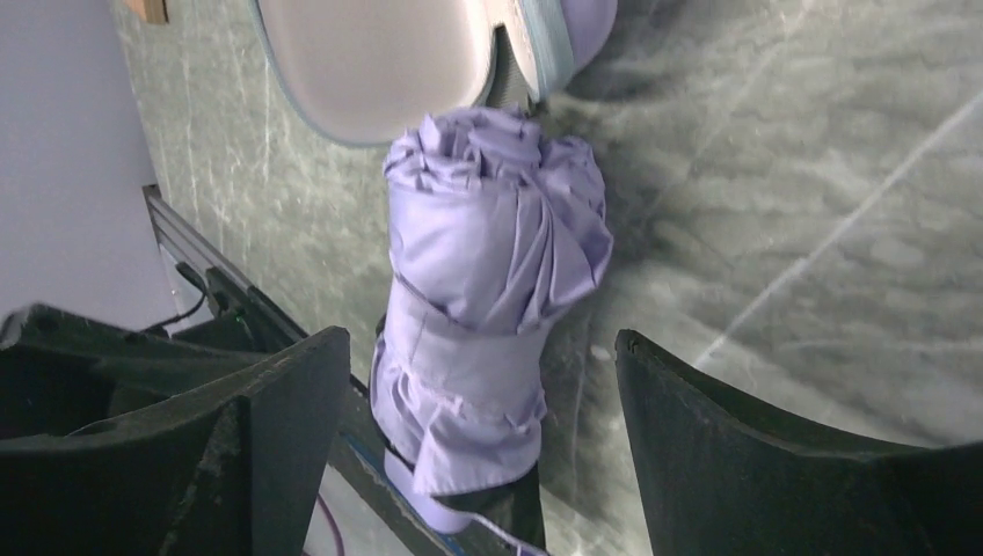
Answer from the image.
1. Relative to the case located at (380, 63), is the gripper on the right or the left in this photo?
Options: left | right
right
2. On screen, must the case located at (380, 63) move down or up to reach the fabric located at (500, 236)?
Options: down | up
down
